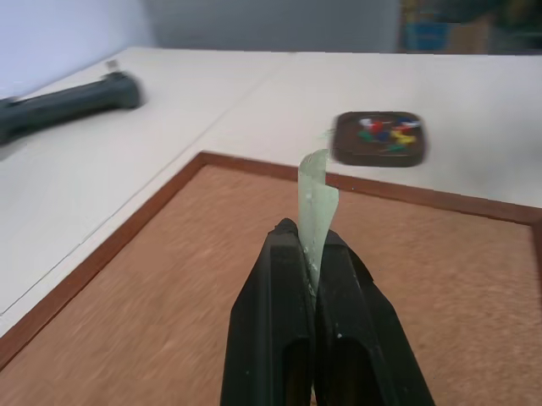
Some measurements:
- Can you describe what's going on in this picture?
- A black gripper is holding a pale green piece of paper above a framed board that looks like cork. Beyond the board, a small dark dish of colorful bits and a dark gray cylindrical object sit on a white surface. The background is blurry.
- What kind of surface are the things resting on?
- They are resting on a white, table-like surface.
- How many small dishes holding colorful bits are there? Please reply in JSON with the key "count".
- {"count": 1}
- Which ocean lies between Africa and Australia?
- The Indian Ocean
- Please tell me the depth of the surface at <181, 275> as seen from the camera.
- 0.219 metres.
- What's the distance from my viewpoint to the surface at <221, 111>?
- 0.447 metres.
